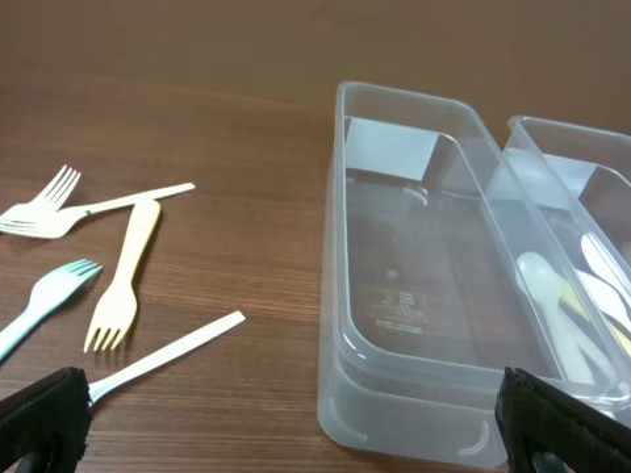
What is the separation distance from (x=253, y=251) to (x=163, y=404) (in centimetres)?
14.2

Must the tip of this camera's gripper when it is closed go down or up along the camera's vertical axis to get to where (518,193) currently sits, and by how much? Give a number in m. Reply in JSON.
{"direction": "up", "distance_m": 0.064}

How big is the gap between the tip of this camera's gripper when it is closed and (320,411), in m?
0.169

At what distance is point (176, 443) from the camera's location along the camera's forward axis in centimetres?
22.5

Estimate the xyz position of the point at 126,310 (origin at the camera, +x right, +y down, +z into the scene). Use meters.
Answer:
(-0.125, 0.049, 0.276)

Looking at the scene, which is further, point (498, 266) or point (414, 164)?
point (414, 164)

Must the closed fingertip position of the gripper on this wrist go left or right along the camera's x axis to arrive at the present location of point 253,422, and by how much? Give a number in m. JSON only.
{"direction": "left", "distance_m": 0.030}

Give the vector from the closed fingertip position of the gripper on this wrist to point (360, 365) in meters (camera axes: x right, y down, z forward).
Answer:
(0.024, 0.019, 0.081)

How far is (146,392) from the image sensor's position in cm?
24.3

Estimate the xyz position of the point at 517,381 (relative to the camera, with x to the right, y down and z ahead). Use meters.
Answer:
(0.042, 0.030, 0.090)

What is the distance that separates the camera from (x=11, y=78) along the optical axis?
0.513m

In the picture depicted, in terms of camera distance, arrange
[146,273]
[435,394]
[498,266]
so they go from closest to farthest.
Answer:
[435,394] → [146,273] → [498,266]

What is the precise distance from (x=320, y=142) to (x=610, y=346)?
38.1 cm

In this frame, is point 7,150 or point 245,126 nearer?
point 7,150

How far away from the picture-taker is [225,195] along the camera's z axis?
40.2cm

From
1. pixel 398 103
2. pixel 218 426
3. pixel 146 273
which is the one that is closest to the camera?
pixel 218 426

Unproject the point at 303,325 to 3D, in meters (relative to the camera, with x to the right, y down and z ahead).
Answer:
(-0.009, 0.063, 0.302)

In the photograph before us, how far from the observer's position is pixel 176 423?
233 millimetres

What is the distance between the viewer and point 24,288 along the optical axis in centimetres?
28.0

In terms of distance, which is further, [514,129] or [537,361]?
[514,129]

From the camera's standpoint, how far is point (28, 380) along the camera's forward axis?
0.767ft

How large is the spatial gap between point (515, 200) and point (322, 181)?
197 mm

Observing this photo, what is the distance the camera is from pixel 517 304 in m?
0.358

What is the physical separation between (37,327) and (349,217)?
10.49 inches

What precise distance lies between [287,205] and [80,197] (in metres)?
0.184

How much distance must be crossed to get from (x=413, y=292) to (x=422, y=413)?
156 mm

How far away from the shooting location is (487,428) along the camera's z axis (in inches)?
8.17
